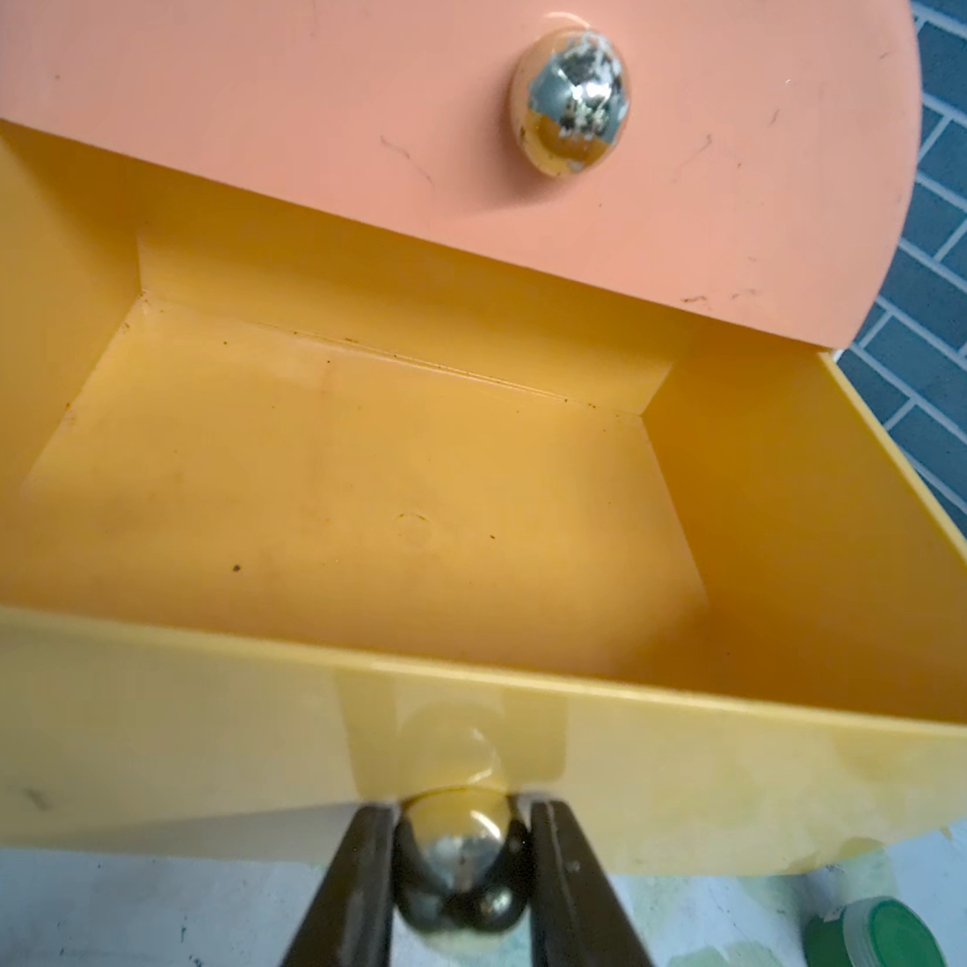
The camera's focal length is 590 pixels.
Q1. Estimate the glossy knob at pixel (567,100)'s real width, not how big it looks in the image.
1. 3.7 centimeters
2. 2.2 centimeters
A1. 2.

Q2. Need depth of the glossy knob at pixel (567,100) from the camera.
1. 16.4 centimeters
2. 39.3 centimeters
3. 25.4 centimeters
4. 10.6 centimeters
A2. 4.

